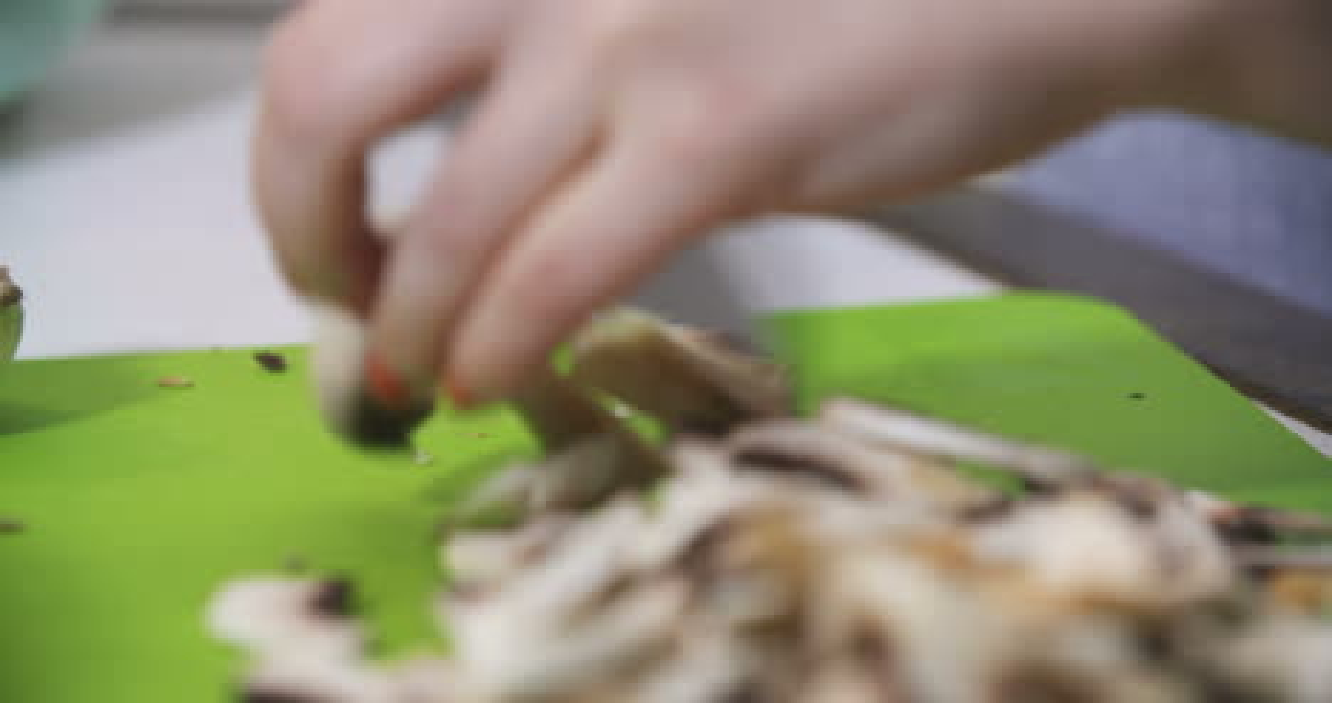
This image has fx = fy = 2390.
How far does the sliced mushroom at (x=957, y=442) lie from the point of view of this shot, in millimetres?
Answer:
388 millimetres
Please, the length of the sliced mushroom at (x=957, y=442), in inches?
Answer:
1.8 inches
